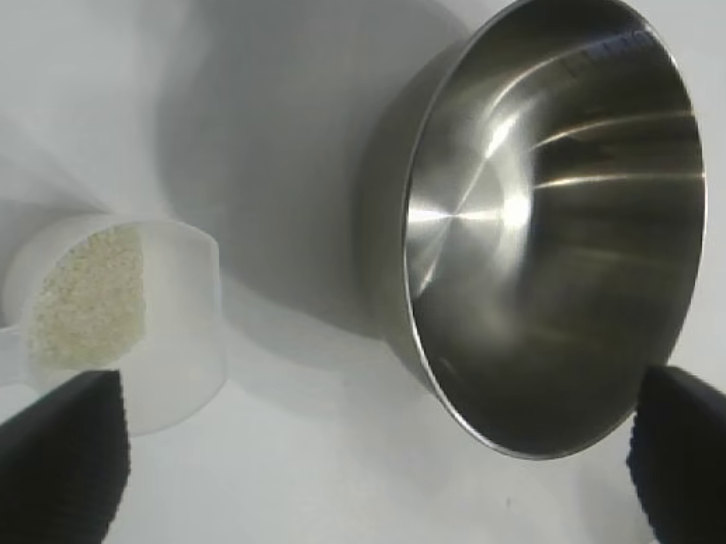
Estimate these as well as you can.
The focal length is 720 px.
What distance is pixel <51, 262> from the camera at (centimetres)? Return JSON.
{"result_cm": 23.6}
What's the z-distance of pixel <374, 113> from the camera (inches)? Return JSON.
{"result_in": 15.3}
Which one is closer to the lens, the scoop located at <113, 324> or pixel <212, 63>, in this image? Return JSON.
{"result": "scoop located at <113, 324>"}
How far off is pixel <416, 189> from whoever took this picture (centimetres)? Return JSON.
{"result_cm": 38.3}
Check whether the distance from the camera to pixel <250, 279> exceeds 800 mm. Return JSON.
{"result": false}
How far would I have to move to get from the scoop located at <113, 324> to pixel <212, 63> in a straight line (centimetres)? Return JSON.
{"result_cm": 12.7}
